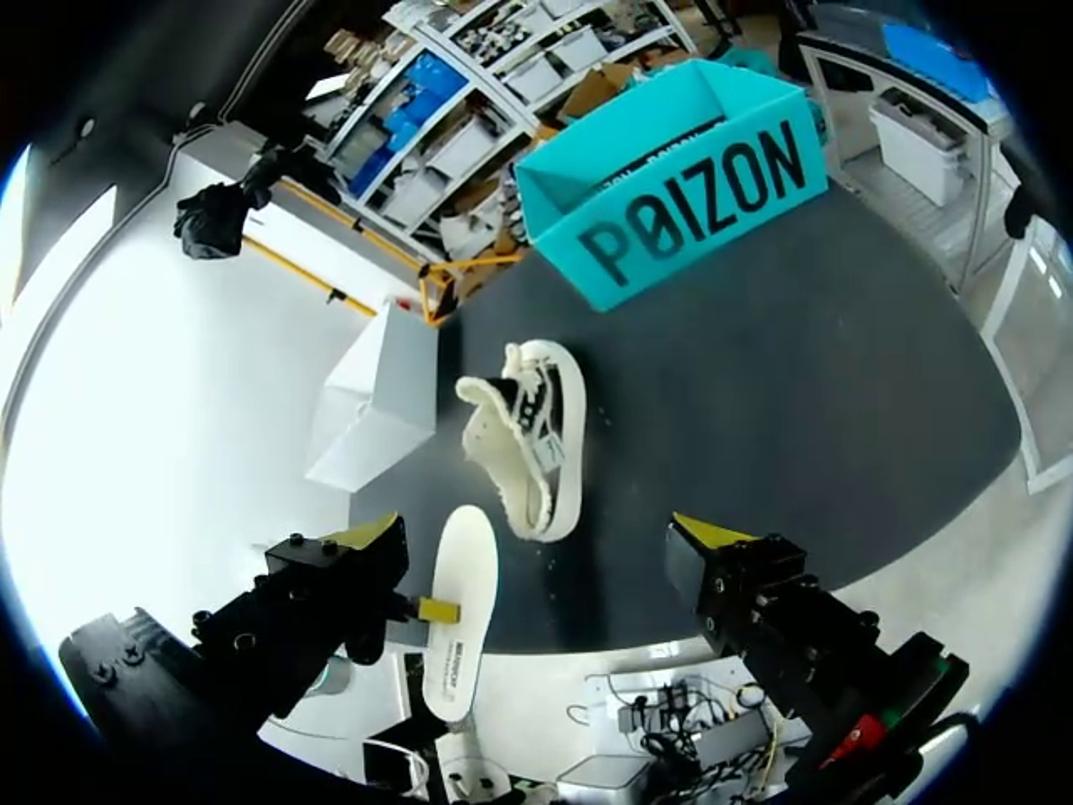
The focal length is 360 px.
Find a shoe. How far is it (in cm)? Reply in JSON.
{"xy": [533, 436], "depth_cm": 37.2}
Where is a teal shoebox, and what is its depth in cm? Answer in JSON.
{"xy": [688, 192], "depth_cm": 32.1}
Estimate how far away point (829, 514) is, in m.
0.216
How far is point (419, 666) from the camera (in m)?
1.315
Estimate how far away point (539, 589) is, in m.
0.376
